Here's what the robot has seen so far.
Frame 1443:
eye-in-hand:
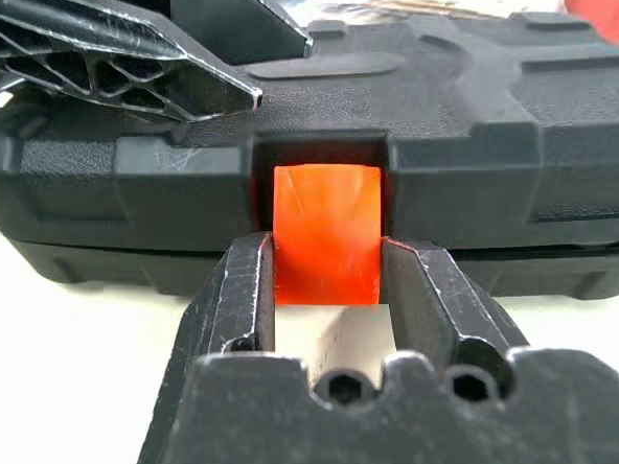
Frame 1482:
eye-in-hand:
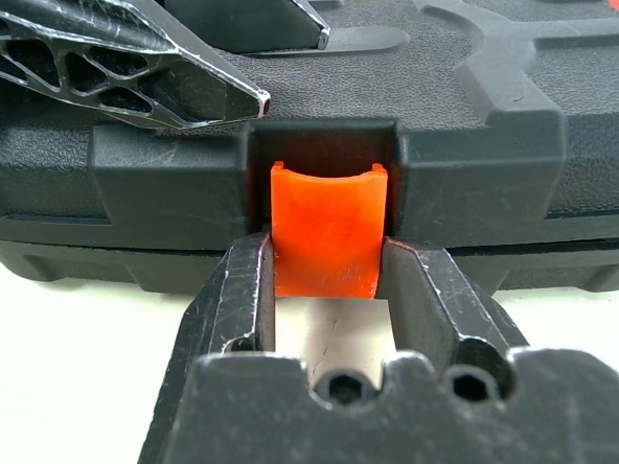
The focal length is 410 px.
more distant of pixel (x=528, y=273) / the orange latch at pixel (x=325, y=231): pixel (x=528, y=273)
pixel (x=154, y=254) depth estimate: 5 in
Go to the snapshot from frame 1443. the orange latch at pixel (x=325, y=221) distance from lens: 4 in
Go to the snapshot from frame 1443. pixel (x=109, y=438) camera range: 5 in
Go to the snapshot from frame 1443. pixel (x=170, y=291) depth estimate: 6 in
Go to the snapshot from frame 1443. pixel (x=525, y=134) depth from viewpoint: 4 in
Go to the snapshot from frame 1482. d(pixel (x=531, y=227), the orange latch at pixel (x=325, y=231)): 2 in
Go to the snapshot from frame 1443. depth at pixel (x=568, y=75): 5 in
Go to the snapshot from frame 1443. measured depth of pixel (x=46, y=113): 5 in
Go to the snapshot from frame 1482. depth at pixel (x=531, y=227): 4 in
